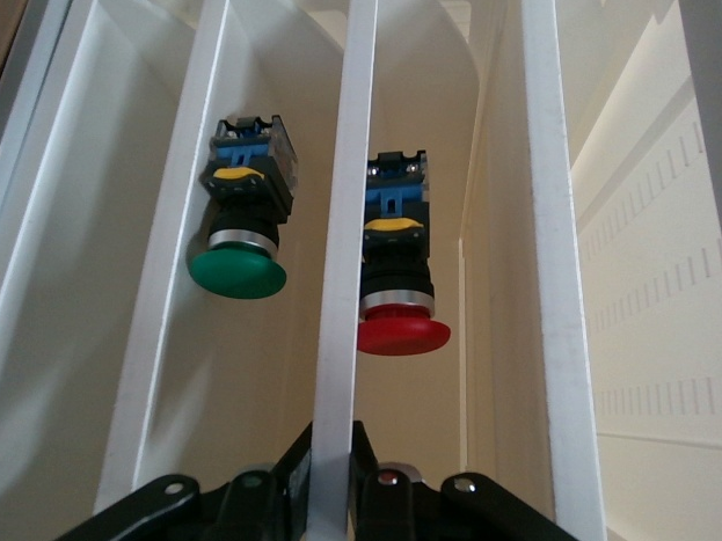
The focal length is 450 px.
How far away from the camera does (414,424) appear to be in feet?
1.315

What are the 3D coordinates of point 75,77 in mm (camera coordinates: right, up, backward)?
(-128, 87, -201)

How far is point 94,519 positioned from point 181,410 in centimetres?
6.8

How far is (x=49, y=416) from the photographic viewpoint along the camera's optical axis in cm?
18.7

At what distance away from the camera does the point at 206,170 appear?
0.608 feet

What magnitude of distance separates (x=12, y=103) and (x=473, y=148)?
0.247 m

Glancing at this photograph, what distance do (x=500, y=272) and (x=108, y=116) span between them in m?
0.201

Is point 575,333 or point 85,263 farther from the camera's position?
point 85,263

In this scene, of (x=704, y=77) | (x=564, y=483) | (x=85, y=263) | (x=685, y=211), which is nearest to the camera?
(x=564, y=483)

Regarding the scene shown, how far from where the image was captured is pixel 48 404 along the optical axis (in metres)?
0.187

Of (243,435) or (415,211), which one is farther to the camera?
(243,435)

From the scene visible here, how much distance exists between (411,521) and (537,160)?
11.0 cm

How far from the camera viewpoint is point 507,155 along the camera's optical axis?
0.607 feet

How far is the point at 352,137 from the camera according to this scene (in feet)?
0.540

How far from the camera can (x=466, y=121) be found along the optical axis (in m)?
0.280

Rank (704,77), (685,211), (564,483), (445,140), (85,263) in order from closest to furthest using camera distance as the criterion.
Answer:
(564,483) < (704,77) < (685,211) < (85,263) < (445,140)

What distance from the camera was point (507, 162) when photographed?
185 millimetres

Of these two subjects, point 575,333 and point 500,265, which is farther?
point 500,265

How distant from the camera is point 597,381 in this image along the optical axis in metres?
0.265

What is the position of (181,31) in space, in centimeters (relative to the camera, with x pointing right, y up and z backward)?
(-9.3, 12.3, -23.2)

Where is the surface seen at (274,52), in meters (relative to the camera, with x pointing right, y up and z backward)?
(-0.045, 0.114, -0.235)

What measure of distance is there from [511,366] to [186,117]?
161 mm
